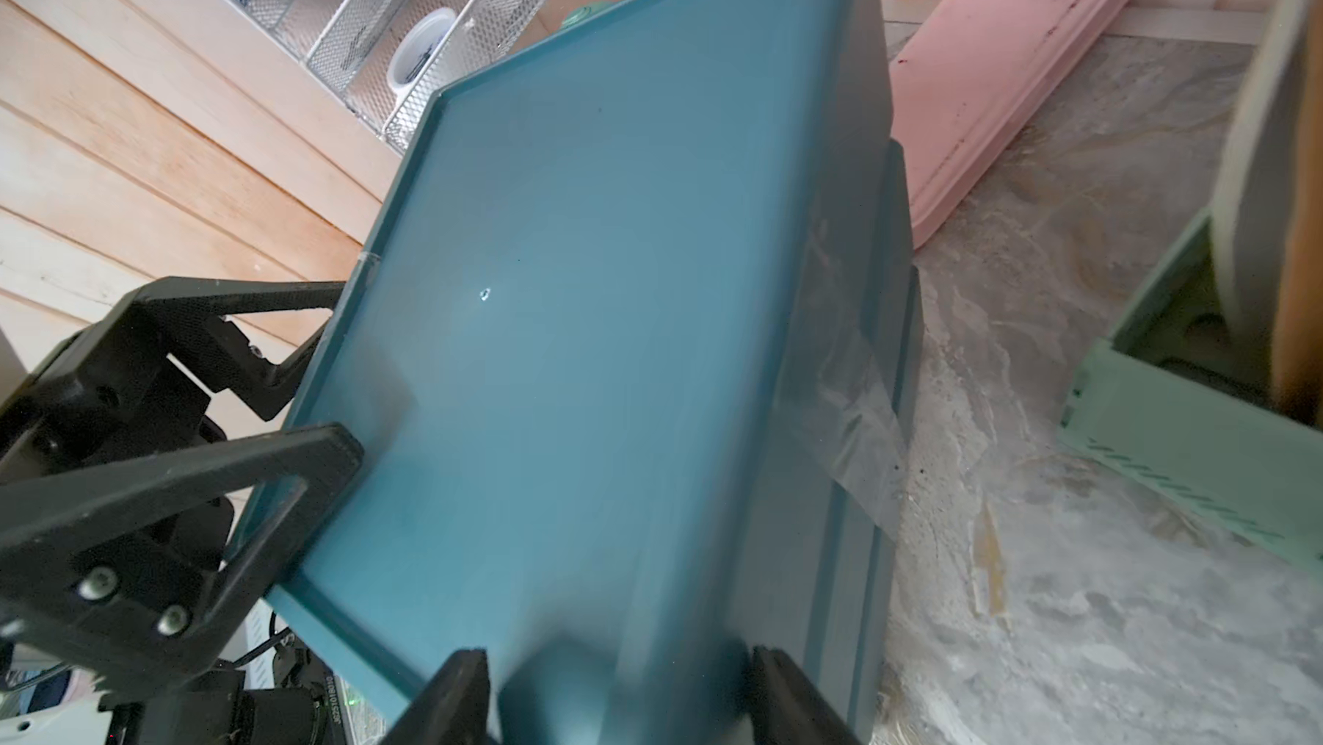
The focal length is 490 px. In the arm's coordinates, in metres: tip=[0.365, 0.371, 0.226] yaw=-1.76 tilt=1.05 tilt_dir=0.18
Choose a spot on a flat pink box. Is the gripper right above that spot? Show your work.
Flat pink box: at (998, 73)
Where the gripper would land: (625, 675)
Gap right in the image ≈ 0.150 m
Gap up in the image ≈ 0.296 m
Image right, in the arm's axes = (cos(yaw), sin(yaw)) = (cos(-1.76), sin(-1.76)) = (-0.188, -0.982)
Image up, in the arm's axes = (-sin(yaw), cos(yaw)) = (0.982, -0.188)
Move = gap right × image right + gap up × image up = 0.150 × (-0.188, -0.982) + 0.296 × (0.982, -0.188) = (0.262, -0.203) m
Goal = tip + move = (0.365, 0.371) + (0.262, -0.203) = (0.627, 0.168) m
Length of the move = √(0.262² + (-0.203)²) = 0.331 m
Lined up (within 0.02 m)? 0.331 ≥ 0.02, so no
